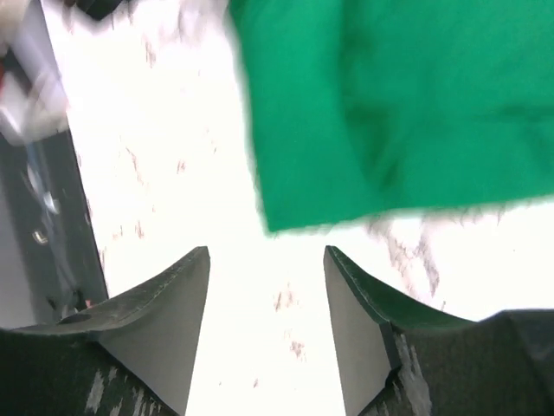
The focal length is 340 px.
- how far in front of the tool tip is the green fabric near (391, 104), along the approach
Give it in cm. Roughly is fine. Return JSON.
- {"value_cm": 10}
